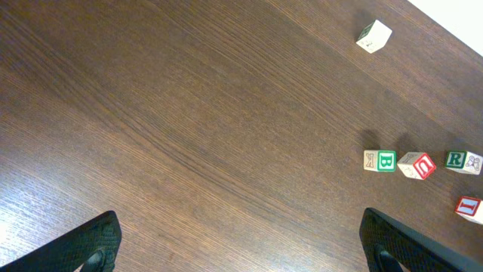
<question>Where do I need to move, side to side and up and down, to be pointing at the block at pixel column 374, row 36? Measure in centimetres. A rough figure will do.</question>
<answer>Adjust 19 centimetres right and 5 centimetres up.</answer>
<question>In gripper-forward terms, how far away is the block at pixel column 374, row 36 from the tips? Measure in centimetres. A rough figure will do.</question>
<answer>About 31 centimetres.</answer>
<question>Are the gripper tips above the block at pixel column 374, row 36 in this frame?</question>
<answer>No.</answer>
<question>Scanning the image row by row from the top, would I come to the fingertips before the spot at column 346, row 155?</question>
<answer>No.</answer>
